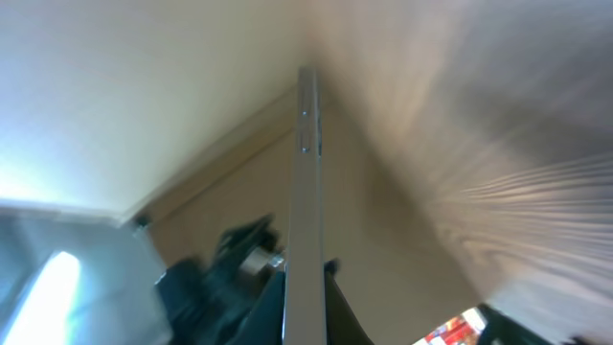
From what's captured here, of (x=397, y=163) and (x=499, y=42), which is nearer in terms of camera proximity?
(x=499, y=42)

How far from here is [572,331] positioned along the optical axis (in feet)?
1.320

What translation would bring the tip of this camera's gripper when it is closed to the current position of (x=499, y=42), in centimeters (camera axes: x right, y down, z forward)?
(13.4, -12.3, 11.5)

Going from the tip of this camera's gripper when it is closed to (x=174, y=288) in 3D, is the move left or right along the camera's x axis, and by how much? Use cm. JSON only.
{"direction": "left", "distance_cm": 16.1}

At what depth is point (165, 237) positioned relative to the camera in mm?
962

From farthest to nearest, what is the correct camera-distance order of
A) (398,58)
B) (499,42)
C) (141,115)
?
1. (141,115)
2. (398,58)
3. (499,42)

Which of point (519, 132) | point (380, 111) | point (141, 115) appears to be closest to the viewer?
point (519, 132)

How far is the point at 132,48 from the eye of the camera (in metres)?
0.535

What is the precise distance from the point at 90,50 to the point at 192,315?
44.3cm

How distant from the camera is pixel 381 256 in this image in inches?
31.97

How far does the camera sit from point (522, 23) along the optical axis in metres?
0.184

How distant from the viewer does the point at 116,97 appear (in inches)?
23.89

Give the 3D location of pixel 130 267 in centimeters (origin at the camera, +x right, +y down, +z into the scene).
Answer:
(-133.0, 73.9, 237.4)

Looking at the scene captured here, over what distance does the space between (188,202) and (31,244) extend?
1.617 m

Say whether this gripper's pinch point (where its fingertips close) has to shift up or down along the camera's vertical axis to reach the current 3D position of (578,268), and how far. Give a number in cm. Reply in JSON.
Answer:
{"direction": "down", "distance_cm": 5.9}

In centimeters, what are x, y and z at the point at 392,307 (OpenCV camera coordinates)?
(22.6, 34.4, 78.5)

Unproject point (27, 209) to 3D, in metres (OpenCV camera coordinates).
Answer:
(-0.659, 0.090, 0.734)

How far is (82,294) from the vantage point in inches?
90.08

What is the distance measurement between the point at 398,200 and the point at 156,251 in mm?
743

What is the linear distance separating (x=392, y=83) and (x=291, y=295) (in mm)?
417

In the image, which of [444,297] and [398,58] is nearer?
[398,58]

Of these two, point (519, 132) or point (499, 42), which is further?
point (519, 132)

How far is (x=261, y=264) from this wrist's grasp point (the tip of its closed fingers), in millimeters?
291

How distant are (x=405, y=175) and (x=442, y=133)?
33.4 cm

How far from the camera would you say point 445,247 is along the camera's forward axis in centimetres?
78.5

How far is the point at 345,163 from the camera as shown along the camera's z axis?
2.885 feet

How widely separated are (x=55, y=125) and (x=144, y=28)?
25.9cm
